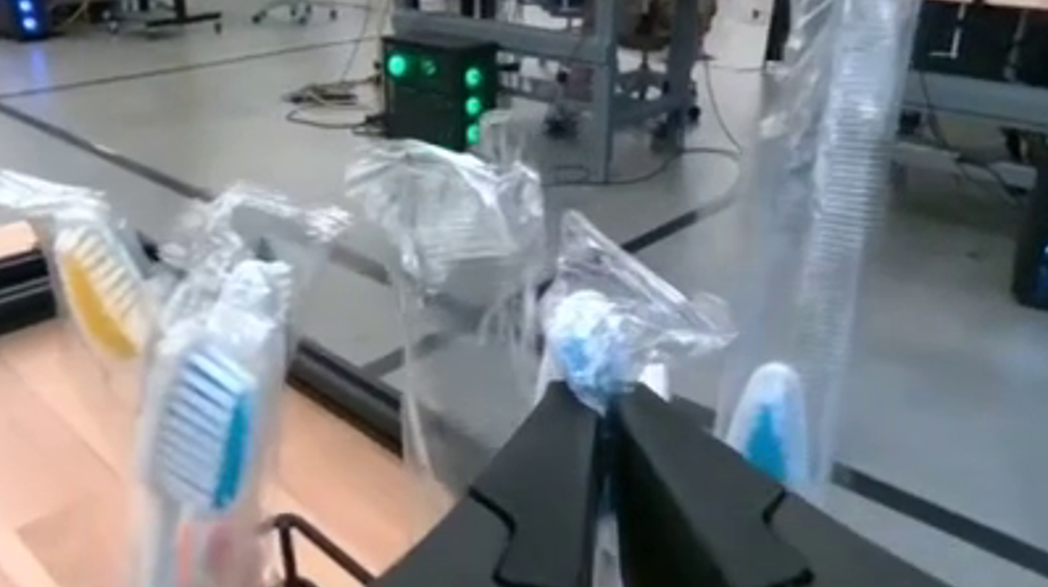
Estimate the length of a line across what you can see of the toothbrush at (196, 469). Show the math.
Physical size ≈ 1.8 cm
Opposite edges: (139, 464), (247, 475)
Size in the image = √((247 − 139)² + (475 − 464)²) = 109 px
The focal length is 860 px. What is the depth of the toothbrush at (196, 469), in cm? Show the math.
Depth = focal length × physical size ÷ size in the image = 860 × 1.8 ÷ 109 = 14.2 cm
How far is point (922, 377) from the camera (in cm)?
208.2
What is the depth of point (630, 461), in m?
0.09
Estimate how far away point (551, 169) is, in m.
3.52
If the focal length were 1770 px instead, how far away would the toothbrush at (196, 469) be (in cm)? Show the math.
Depth = focal length × physical size ÷ size in the image = 1770 × 1.8 ÷ 109 = 29.2 cm
